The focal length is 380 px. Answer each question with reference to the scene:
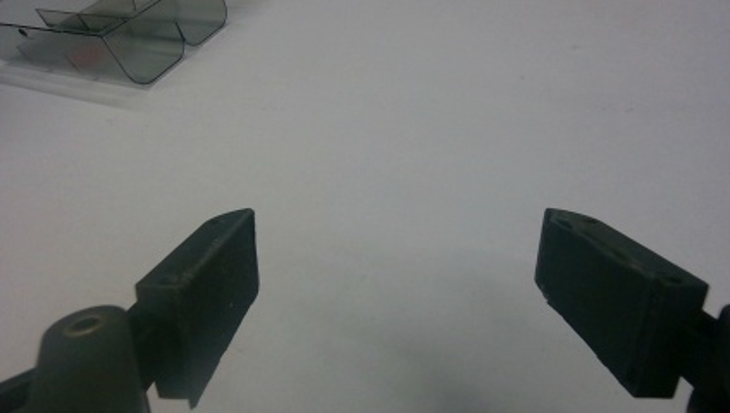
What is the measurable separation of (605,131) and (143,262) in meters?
0.25

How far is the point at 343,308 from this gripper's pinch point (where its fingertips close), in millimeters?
55

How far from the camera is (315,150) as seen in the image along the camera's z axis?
0.722 ft

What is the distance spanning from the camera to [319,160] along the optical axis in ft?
0.70

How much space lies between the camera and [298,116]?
0.25 m

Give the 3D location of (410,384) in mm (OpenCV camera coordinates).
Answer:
(16, 62, 129)

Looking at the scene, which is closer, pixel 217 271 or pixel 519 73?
pixel 217 271

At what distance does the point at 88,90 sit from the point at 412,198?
30.2cm

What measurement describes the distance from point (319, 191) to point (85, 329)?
14.6 centimetres

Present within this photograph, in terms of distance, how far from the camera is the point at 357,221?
181mm

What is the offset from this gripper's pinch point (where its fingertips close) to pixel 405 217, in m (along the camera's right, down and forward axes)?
(0.011, -0.001, 0.066)

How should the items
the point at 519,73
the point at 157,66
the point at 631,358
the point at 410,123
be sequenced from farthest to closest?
the point at 157,66 > the point at 519,73 > the point at 410,123 > the point at 631,358

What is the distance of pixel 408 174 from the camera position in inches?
7.75

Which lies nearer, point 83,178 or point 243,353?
point 243,353

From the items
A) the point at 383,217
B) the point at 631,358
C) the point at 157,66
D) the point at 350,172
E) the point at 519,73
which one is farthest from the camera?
the point at 157,66

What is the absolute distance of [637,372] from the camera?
2.66 inches

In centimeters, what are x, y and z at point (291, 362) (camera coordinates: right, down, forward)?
(-2.7, 5.9, 14.0)

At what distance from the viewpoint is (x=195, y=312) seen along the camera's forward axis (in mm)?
65

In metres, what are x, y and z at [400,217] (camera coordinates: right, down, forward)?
(0.017, 0.006, 0.179)

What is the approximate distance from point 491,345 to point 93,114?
319 mm

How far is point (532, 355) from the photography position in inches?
5.13

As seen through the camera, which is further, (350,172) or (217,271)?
(350,172)

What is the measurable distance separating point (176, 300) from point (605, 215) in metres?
0.17

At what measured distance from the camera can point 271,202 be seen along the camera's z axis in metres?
0.20

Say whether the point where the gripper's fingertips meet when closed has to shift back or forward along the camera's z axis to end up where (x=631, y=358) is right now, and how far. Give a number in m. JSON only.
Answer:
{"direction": "back", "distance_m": 0.044}

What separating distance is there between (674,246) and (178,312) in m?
0.18

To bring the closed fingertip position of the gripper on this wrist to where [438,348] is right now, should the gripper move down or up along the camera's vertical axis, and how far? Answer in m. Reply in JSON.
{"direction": "down", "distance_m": 0.045}
